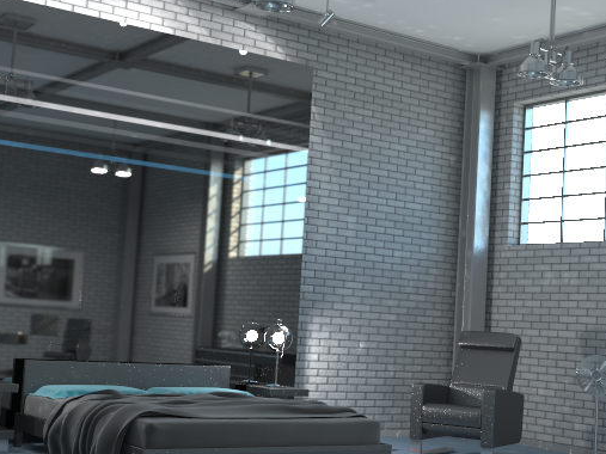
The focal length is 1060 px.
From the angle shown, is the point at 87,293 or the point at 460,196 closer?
the point at 87,293

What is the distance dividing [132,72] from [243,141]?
1.20 meters

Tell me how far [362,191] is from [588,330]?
254 cm

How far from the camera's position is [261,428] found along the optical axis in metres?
6.86

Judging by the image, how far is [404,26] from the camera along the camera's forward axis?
10.3m

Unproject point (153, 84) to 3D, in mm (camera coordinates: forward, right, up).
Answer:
(9096, -1275, 1220)

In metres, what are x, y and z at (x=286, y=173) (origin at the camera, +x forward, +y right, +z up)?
(9.82, -0.15, 0.49)

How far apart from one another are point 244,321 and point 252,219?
930mm

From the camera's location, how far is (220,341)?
9356 millimetres

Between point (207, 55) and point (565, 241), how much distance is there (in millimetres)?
3994

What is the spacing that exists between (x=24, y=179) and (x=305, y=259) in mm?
2857

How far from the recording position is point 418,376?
10.8 metres

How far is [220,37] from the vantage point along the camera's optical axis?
966 cm

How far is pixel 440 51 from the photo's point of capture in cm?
1088

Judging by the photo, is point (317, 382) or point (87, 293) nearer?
point (87, 293)

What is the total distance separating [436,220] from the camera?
11029mm

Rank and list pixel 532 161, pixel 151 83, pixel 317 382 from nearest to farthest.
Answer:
pixel 151 83
pixel 317 382
pixel 532 161

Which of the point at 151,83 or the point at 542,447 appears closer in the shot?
the point at 151,83

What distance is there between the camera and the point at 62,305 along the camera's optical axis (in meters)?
8.55

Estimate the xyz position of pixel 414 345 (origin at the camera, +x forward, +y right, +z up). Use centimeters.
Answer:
(1079, 114, -121)

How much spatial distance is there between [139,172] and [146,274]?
2.82 ft

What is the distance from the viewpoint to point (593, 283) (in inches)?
390

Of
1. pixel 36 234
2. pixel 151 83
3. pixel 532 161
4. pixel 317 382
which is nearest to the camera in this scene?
pixel 36 234
